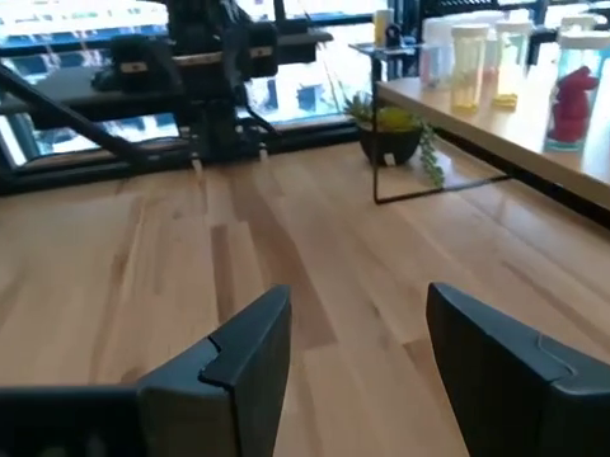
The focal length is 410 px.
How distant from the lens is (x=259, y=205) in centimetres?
54.1

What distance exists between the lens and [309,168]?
642mm

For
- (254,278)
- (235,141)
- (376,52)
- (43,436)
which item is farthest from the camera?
(376,52)

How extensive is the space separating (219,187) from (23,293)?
0.27m

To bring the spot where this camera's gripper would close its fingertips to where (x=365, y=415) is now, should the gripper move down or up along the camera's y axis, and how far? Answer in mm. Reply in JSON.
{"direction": "down", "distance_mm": 101}

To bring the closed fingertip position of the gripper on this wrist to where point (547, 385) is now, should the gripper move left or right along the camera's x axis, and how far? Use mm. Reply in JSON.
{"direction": "right", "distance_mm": 18}

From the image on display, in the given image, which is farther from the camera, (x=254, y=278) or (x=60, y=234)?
(x=60, y=234)

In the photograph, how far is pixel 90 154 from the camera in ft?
2.37

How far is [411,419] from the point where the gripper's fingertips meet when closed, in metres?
0.18

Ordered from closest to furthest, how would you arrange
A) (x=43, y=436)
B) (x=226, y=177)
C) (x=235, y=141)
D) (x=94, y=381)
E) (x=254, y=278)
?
(x=43, y=436), (x=94, y=381), (x=254, y=278), (x=226, y=177), (x=235, y=141)

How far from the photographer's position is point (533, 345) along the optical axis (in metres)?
0.07

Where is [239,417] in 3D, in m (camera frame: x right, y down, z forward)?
(-0.010, 0.028, 0.062)

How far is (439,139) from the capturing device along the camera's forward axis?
2.345 ft

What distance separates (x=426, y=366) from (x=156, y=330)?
21.7 cm

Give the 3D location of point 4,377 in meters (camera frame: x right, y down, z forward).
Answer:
(-0.223, 0.111, 0.317)

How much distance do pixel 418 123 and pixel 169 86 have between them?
0.34 meters

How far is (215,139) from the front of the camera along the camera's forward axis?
0.67 metres

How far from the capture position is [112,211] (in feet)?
1.85

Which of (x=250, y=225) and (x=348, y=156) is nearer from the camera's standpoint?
(x=250, y=225)

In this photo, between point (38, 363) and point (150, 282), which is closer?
point (38, 363)

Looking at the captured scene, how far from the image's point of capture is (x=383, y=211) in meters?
0.50

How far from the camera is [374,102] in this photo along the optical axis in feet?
1.61

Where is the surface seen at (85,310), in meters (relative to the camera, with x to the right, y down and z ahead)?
(-0.197, 0.074, 0.380)

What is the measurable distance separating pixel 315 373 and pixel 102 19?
3944mm

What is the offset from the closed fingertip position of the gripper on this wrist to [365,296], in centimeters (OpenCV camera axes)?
(3.7, 4.1, 25.5)

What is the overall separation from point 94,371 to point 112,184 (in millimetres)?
399

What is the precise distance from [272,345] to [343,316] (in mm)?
269
